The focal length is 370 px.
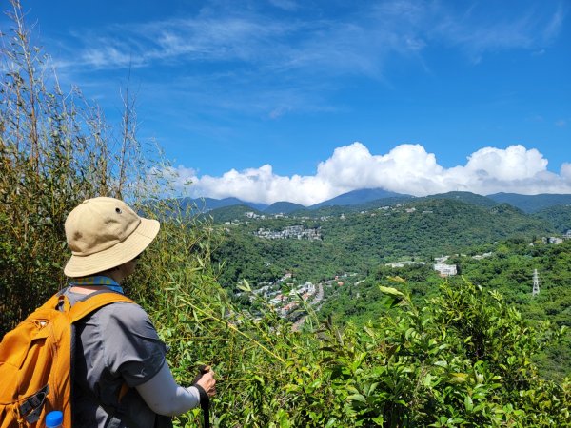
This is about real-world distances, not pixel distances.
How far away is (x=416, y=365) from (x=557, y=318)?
1574 inches

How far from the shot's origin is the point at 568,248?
2237 inches

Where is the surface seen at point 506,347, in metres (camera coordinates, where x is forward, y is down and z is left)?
(3.38, 1.23, -2.04)

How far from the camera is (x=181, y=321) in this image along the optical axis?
233 cm

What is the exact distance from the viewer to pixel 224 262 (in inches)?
130

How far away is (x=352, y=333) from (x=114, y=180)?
359 centimetres

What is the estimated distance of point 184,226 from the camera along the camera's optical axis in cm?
459

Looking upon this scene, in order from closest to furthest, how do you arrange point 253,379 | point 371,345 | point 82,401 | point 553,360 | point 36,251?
point 82,401 → point 371,345 → point 253,379 → point 36,251 → point 553,360

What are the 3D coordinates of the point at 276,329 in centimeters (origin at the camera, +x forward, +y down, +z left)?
(252, 80, 6)

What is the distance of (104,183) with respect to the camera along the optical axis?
445 centimetres

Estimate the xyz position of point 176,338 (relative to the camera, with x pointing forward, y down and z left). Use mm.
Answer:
(2408, 817, 717)

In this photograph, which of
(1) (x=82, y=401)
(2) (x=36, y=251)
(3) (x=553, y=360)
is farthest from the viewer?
(3) (x=553, y=360)

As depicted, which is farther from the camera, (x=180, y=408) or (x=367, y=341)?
(x=367, y=341)

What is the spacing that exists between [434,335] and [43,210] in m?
3.83

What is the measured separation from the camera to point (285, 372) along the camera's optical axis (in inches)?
84.4

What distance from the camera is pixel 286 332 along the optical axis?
8.20 ft

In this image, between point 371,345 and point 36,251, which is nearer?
point 371,345

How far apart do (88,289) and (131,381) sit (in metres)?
0.45

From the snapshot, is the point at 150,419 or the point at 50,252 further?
the point at 50,252

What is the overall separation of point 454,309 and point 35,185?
14.3 ft

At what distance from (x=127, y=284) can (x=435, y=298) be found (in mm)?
3422

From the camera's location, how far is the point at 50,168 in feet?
12.5

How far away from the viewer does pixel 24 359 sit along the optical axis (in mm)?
1368
